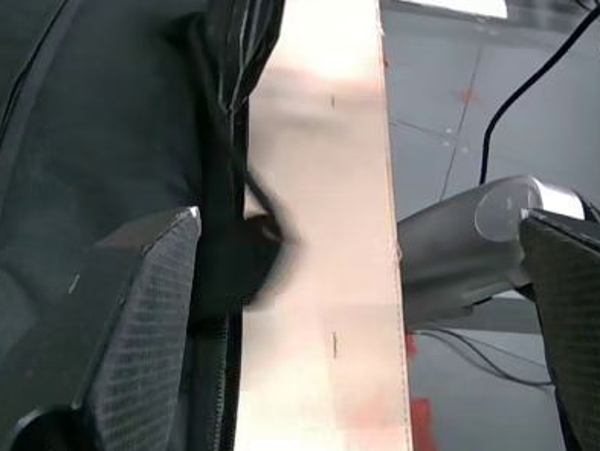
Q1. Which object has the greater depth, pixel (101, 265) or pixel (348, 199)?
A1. pixel (348, 199)

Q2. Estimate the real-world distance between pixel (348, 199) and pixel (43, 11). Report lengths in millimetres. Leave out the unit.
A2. 188

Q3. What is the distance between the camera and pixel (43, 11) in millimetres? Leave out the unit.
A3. 307

